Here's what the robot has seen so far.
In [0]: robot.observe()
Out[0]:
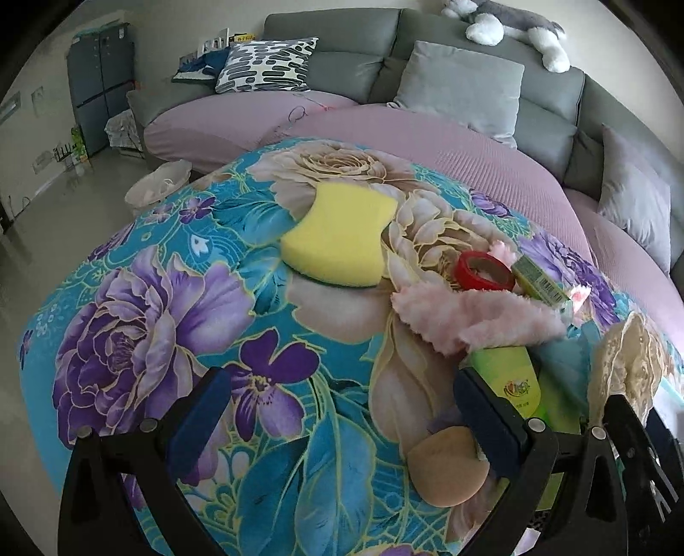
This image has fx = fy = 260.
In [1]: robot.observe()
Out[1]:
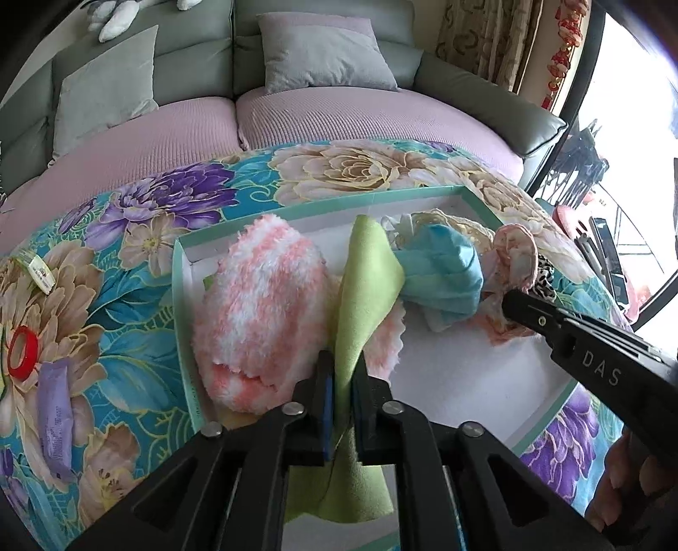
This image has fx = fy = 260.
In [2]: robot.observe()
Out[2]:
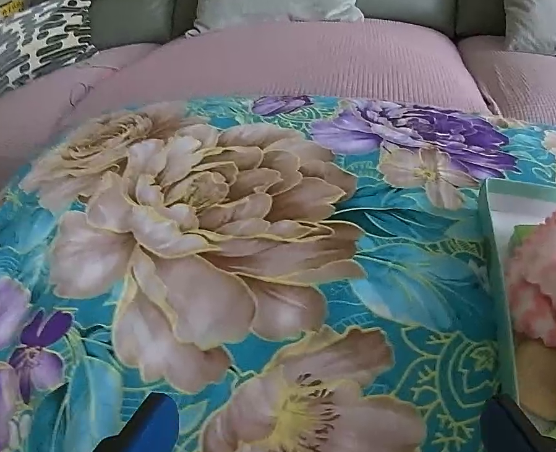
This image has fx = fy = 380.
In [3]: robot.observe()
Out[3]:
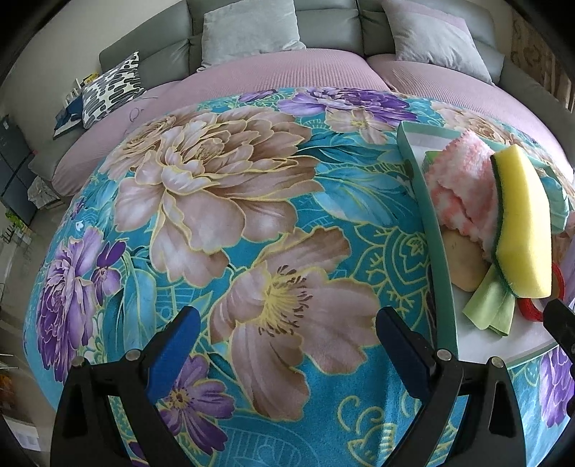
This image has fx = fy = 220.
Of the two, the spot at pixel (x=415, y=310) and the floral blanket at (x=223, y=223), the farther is the floral blanket at (x=223, y=223).
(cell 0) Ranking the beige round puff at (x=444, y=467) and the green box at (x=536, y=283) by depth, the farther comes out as the green box.
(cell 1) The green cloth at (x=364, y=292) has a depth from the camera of 12.1 cm.
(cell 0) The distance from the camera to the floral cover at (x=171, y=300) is 18.0 cm.
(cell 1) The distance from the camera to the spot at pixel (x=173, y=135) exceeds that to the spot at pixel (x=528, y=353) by 17.2 cm.
